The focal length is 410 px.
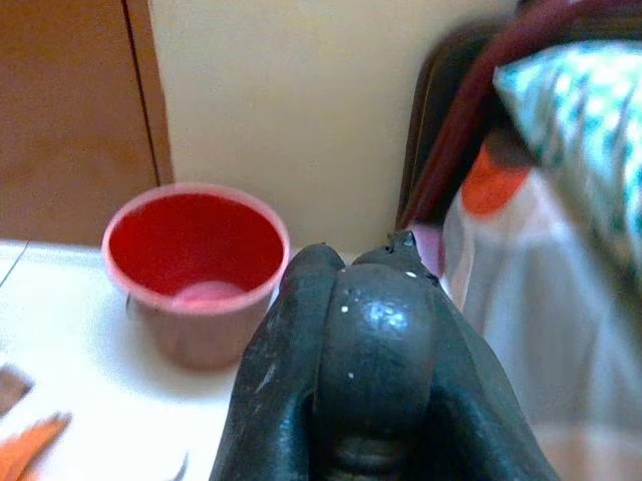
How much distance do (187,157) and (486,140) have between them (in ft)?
1.733

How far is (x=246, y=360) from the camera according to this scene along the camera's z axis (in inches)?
2.61

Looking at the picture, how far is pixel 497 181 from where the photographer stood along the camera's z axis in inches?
19.85

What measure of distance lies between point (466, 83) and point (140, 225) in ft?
1.926

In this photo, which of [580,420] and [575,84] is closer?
[580,420]

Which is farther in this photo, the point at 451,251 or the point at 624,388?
the point at 451,251

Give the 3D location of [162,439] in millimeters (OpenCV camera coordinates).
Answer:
(-270, 347, 692)

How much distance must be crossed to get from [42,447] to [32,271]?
1.296 feet

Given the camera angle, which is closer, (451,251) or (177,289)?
(451,251)

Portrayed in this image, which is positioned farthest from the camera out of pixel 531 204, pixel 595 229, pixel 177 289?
pixel 177 289

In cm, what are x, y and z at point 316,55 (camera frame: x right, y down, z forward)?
(-0.6, -27.8, 62.5)

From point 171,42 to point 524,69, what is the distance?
49.8cm

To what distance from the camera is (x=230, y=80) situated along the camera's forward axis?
0.660 meters

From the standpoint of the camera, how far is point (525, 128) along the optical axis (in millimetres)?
476

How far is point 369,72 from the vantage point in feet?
2.104

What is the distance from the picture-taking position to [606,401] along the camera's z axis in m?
0.326

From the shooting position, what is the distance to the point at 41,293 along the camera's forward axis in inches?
33.77

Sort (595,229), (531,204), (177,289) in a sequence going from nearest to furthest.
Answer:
(595,229) → (531,204) → (177,289)

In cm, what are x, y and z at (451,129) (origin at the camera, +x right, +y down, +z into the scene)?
(18.9, -15.3, 58.4)

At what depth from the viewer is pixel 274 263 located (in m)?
0.737

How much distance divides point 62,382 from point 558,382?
0.789 metres

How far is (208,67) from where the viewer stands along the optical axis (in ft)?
2.118

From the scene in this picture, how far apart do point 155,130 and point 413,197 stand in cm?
47.5
